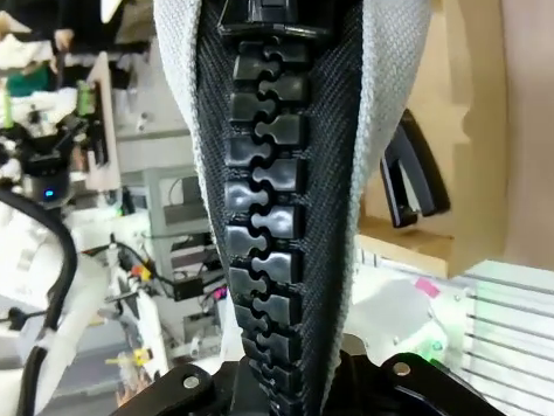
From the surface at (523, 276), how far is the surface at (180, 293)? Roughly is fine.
166 centimetres.
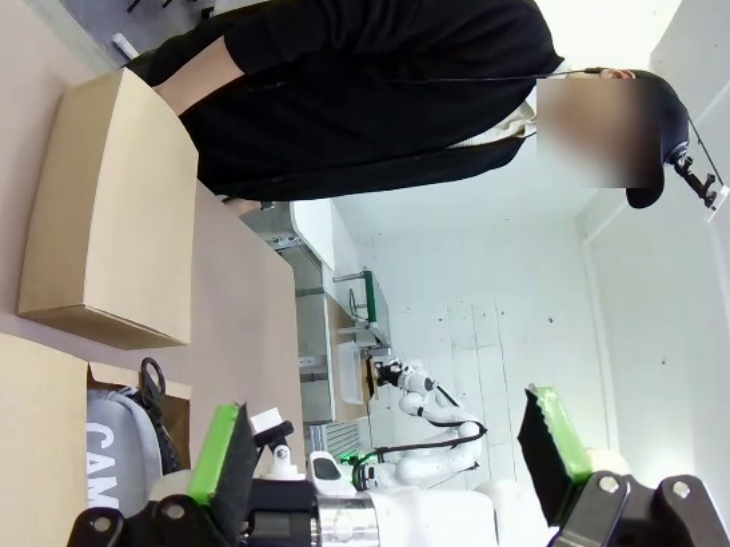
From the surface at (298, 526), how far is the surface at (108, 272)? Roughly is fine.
27 centimetres.
